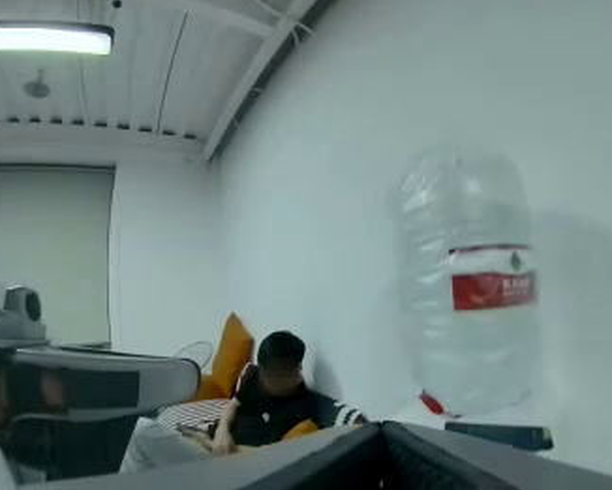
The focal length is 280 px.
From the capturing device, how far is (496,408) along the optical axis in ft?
1.103

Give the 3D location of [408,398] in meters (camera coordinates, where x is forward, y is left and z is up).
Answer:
(0.777, -0.307, -0.493)

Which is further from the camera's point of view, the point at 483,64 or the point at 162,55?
the point at 162,55

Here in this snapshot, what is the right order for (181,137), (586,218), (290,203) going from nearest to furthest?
(586,218) < (290,203) < (181,137)

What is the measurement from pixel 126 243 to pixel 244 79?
1.879m

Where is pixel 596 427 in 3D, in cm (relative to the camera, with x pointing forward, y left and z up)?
(30.4, -56.9, -37.0)

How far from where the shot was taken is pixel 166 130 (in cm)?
301.7

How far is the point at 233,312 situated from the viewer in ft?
7.782

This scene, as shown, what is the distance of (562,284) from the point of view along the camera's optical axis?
1.398ft

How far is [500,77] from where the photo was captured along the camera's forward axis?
0.581m

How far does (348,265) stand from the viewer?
3.587 ft

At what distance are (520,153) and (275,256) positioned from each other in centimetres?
137.9

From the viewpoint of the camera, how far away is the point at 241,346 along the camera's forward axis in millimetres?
1993

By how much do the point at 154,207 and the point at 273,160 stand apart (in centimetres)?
175.5

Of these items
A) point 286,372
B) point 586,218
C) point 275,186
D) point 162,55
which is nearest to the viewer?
point 586,218

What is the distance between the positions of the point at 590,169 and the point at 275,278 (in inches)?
60.82

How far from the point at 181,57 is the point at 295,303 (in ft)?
6.689

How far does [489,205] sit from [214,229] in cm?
306.1

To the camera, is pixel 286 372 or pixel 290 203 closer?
pixel 286 372

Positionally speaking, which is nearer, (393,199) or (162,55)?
(393,199)

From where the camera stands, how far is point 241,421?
1.166m

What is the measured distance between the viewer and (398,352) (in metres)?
0.828

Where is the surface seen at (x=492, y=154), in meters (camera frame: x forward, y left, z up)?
(0.412, -0.310, 0.167)
